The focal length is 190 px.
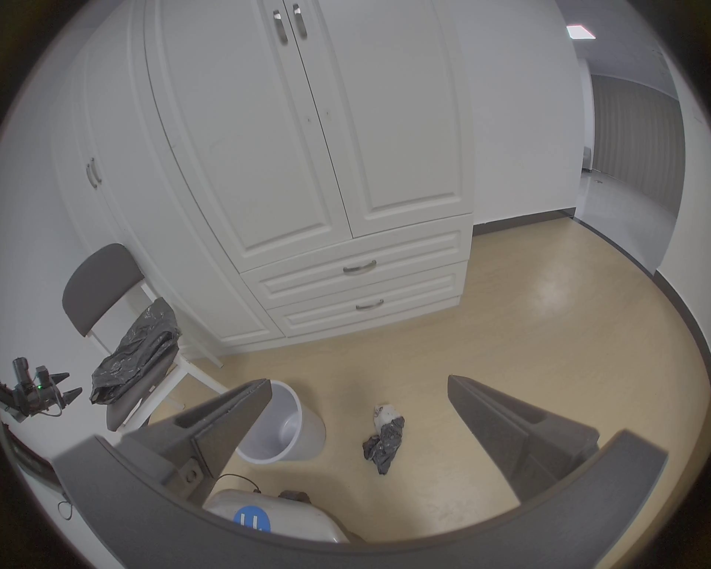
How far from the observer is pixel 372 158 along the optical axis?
0.425 meters

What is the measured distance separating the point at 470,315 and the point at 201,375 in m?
1.052

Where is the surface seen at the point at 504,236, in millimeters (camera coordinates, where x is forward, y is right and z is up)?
(1132, 1072, 347)

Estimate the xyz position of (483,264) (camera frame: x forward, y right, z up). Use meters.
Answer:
(0.978, 0.748, 0.121)

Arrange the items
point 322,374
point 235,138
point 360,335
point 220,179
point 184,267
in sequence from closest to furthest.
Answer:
point 235,138, point 220,179, point 184,267, point 322,374, point 360,335

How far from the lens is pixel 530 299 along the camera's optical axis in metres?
0.715

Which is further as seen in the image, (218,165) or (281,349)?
(281,349)

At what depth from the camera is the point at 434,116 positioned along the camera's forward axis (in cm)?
36.0

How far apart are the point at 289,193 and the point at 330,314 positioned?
470mm

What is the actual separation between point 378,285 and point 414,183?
360 millimetres

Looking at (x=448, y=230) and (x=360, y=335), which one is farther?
(x=360, y=335)

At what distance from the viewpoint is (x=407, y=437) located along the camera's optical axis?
0.486 m

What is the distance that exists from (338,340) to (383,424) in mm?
422

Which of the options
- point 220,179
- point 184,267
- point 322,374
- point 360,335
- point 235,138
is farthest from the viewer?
point 360,335

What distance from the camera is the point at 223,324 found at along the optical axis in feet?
2.419

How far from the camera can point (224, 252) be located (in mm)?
535

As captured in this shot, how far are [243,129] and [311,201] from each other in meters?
0.257

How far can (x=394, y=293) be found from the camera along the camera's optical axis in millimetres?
715

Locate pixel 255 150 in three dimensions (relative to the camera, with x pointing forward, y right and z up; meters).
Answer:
(0.377, -0.243, 0.330)

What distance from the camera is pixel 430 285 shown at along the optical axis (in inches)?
27.96

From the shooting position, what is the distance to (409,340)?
2.486ft

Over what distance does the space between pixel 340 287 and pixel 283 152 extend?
0.453 m

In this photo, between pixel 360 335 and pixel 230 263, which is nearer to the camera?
pixel 230 263
